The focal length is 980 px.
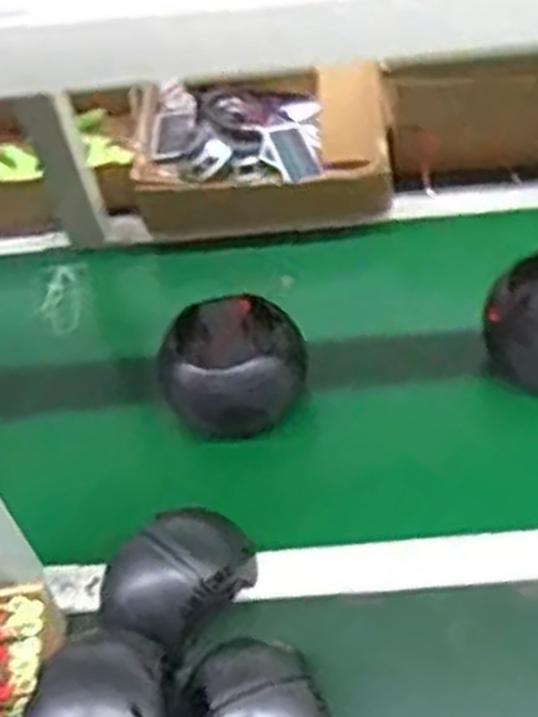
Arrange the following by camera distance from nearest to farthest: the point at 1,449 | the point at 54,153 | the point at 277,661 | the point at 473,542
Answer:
the point at 277,661
the point at 473,542
the point at 1,449
the point at 54,153

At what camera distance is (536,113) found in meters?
1.007

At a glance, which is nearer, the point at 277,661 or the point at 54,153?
the point at 277,661

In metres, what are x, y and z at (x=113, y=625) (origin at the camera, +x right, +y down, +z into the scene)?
(-0.116, 0.200, 0.750)

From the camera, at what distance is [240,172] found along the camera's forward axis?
1.115 meters

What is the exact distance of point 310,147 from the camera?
3.816ft

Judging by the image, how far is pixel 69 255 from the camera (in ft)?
3.716

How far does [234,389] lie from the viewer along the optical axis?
33.70 inches

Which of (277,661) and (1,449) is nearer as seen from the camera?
(277,661)

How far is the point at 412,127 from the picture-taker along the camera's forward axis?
104.7 centimetres

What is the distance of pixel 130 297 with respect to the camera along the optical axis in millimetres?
1153

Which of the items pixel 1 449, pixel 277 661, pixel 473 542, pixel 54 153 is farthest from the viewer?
pixel 54 153

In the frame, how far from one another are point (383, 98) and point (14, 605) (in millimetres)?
634

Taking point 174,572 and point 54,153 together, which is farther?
point 54,153

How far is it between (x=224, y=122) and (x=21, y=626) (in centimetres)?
64.0

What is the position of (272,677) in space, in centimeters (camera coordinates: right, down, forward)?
(0.3, 22.1, 68.3)

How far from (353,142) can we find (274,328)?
0.324 metres

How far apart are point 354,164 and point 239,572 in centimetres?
49.3

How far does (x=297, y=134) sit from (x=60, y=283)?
1.075ft

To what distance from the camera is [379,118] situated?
1062 mm

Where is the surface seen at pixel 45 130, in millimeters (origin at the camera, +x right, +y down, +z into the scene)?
(-230, -237, 1042)

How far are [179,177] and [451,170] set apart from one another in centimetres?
30.0

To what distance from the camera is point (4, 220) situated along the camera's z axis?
110.2 centimetres
